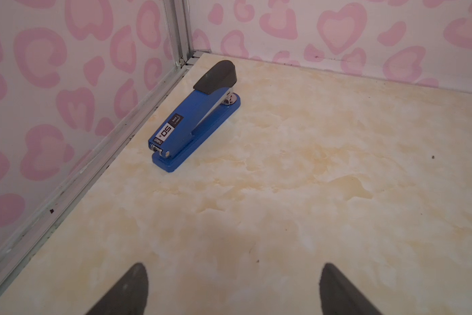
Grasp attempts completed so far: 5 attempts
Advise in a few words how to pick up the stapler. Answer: Grip it across its narrow sides.
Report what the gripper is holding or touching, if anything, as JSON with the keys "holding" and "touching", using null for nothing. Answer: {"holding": null, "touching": null}
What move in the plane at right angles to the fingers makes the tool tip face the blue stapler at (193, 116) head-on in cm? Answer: left: 4.0, up: 0.1
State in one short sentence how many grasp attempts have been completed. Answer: 5 attempts have been completed so far.
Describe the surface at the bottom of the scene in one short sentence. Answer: It is a cream, marble-patterned surface.
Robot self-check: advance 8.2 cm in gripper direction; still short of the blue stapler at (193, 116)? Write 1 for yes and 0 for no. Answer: 1
